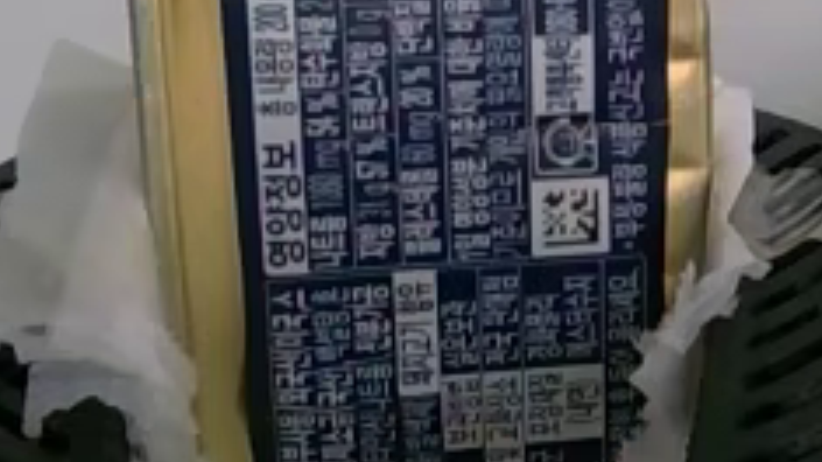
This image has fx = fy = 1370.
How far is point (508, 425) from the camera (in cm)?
11.1
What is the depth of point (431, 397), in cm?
10.9
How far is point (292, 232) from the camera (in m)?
0.105
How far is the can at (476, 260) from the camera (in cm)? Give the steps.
True size ~ 4.2 cm
Edges: (165, 291), (701, 239)
Size in pixels = sqrt((701 - 165)**2 + (291 - 239)**2) = 539 px
Depth = focal length * true size / size in pixels = 1370 * 4.2 / 539 = 10.7 cm
